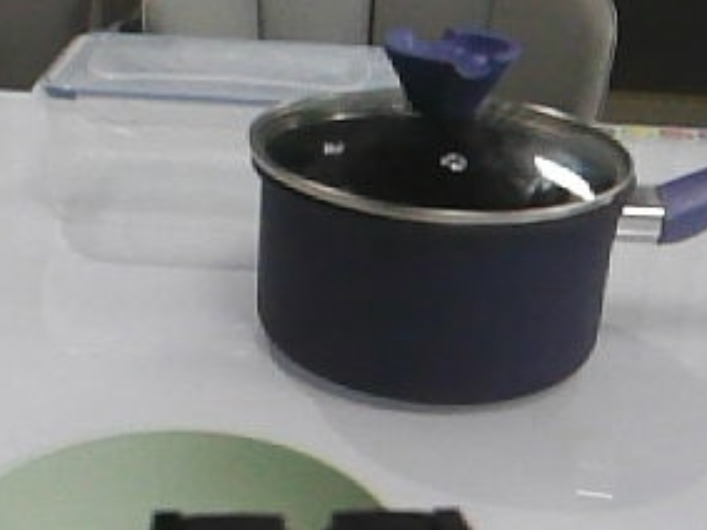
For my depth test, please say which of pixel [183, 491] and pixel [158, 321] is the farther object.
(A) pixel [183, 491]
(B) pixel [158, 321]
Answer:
B
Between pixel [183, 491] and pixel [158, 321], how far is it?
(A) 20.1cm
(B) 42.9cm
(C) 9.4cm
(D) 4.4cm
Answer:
A
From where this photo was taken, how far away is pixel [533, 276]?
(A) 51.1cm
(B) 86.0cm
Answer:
A
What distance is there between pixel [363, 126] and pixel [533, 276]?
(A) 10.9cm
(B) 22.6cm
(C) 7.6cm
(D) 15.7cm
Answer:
A
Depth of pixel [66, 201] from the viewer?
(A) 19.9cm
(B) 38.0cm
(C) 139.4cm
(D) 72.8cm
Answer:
D
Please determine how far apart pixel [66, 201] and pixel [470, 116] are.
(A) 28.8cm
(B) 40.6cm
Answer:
A
